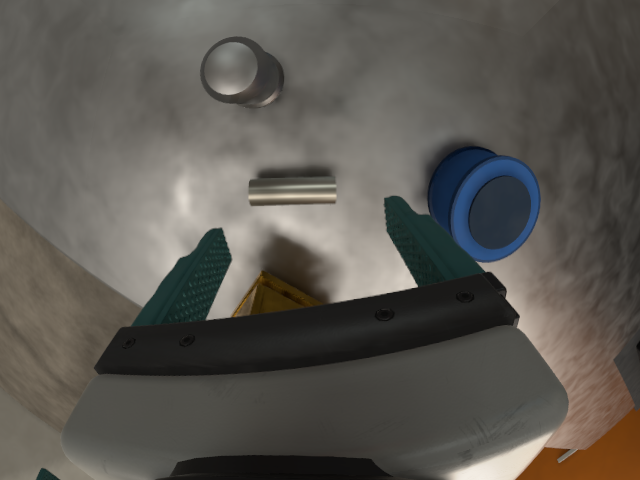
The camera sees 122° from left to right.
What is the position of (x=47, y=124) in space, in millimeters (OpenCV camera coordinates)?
(-332, -141, 240)

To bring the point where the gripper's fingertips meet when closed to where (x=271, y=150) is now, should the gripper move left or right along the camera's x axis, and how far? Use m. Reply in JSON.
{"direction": "left", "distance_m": 0.037}

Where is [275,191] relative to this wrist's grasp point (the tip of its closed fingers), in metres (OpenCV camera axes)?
(-0.031, -0.037, 0.082)

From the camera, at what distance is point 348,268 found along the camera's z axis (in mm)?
333

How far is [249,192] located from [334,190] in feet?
0.253

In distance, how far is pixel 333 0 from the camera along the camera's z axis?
21.5 centimetres

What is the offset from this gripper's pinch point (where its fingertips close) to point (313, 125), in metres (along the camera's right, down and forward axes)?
(0.003, -0.100, 0.082)

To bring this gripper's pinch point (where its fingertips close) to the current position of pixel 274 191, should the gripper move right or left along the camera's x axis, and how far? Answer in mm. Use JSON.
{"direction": "left", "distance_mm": 32}

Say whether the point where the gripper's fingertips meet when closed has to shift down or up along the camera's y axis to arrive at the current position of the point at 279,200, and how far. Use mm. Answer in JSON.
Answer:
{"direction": "up", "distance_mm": 30}

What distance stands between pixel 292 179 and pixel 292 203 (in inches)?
0.87

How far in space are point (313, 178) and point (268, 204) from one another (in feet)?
0.158

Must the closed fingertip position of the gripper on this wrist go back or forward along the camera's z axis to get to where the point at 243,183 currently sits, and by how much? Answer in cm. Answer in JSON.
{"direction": "forward", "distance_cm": 10.3}

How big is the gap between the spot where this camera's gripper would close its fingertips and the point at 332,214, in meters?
0.124

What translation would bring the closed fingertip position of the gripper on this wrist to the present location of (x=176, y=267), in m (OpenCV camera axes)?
(-0.062, 0.020, -0.047)

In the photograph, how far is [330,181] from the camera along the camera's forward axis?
0.270m

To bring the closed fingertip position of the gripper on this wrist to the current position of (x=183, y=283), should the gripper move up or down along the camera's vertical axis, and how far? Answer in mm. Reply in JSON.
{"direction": "down", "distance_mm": 26}

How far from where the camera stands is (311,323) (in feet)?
0.229

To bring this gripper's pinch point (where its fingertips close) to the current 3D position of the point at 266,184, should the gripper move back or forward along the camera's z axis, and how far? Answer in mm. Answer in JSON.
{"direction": "forward", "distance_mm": 83}

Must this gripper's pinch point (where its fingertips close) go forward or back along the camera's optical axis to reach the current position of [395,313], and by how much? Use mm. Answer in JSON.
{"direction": "back", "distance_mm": 118}

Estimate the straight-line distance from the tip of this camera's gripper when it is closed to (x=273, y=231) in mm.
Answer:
132
